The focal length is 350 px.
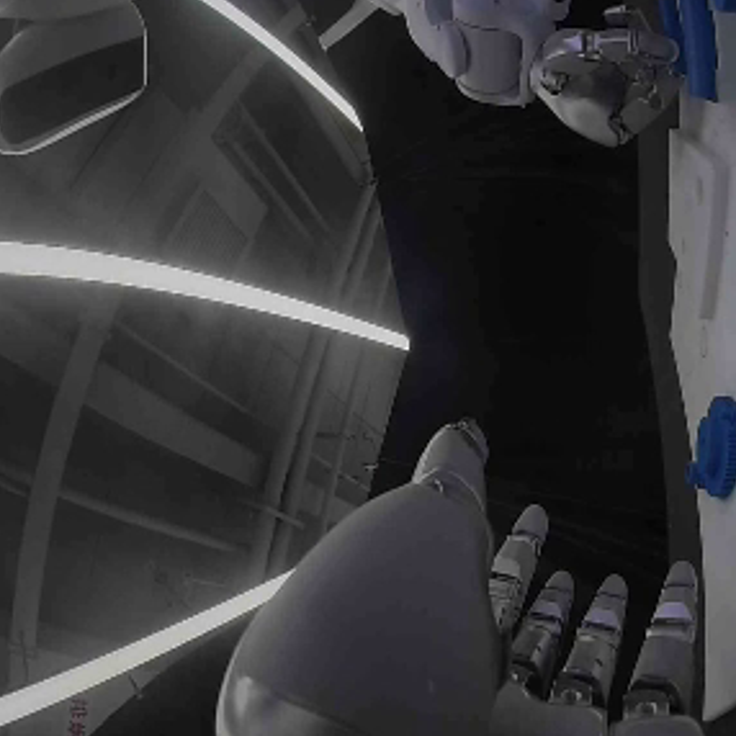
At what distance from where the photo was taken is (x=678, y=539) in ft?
0.839

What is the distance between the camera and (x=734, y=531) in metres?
0.129

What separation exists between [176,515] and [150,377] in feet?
2.544

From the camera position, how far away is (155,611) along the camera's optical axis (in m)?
2.090

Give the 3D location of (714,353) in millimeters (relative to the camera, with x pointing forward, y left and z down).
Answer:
(192, -271, -27)

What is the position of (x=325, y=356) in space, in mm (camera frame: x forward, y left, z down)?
(2296, 276, -64)

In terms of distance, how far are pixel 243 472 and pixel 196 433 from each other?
0.377m

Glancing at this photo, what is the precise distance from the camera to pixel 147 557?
6.844 feet

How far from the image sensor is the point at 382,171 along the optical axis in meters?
1.534

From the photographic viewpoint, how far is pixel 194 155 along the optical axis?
2.174 m

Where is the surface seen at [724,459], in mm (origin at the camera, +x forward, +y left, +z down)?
(145, -229, 34)

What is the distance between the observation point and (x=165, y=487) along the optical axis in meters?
2.110

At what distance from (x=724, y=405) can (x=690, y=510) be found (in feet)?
0.461

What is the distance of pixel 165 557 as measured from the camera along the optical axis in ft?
7.109

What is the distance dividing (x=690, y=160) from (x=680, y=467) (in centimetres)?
25.8

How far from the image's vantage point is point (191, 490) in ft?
7.323

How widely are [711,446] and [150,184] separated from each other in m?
2.646
